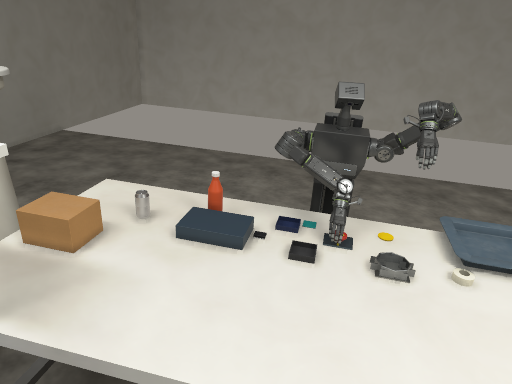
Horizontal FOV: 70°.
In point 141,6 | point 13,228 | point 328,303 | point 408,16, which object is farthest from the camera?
point 141,6

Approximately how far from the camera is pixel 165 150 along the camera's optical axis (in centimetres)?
517.6

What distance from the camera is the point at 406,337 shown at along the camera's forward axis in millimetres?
1066

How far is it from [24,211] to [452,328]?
1.486m

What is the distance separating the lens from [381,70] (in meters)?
6.632

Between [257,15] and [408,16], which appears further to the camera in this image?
[257,15]

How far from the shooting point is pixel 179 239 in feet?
4.847

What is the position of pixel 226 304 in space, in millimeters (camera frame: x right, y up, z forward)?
(-92, -352, 1148)

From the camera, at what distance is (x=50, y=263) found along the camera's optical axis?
128.5 cm

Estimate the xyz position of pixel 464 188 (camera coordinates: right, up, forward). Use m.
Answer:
(2.563, 0.043, 4.515)

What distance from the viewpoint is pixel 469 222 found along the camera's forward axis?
1.658m

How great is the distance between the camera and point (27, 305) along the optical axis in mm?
1093

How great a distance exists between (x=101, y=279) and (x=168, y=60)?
277.77 inches

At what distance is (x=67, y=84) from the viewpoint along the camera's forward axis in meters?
5.767

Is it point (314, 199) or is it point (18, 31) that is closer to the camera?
point (314, 199)

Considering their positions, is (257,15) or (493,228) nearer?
(493,228)

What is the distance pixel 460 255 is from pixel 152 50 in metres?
7.434

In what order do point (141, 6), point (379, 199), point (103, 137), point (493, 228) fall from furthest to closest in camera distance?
point (141, 6)
point (103, 137)
point (379, 199)
point (493, 228)

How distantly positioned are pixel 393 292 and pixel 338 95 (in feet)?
2.909

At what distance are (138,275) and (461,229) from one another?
4.574ft

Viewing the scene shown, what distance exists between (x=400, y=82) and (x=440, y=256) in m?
5.924

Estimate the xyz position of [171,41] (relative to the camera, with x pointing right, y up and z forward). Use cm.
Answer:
(-168.6, 300.3, 733.0)

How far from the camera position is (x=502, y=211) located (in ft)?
12.990
